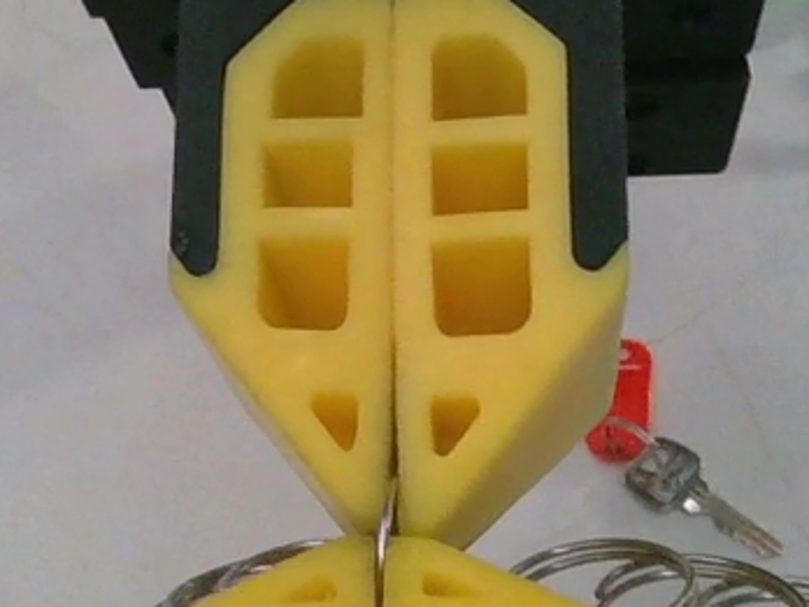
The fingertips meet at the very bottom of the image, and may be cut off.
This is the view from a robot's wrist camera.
Query: fingertips—the silver key blade at pixel (703, 503) distance?
Result: 23.4 centimeters
Query: To grab the red key tag, do I steer left or right?
Result: right
Query: Forward distance along the gripper's axis, fingertips to the red key tag?
Result: 18.5 centimeters
